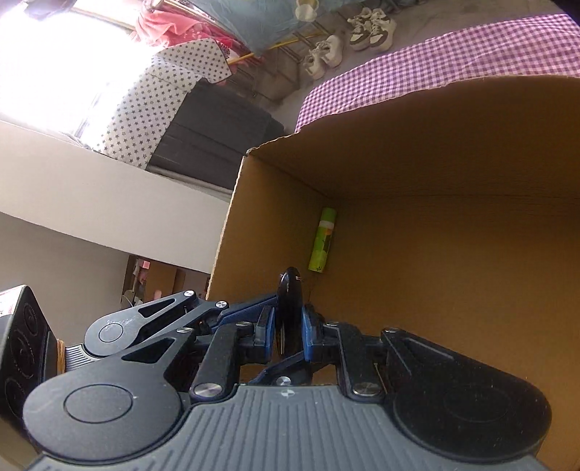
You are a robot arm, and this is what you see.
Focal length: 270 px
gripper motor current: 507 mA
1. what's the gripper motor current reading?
the gripper motor current is 507 mA.
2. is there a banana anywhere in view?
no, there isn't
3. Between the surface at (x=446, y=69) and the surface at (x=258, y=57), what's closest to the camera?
The surface at (x=446, y=69)
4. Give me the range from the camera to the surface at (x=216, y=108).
100.3cm
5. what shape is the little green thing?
a small cylinder
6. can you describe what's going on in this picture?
a black gripper is reaching over a brown, open container or drawer with a small green cylinder near its corner. behind it there's a checkered cloth, and some shoes are on the floor at the top. a bright light washes out the upper left.
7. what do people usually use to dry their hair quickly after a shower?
a hair dryer
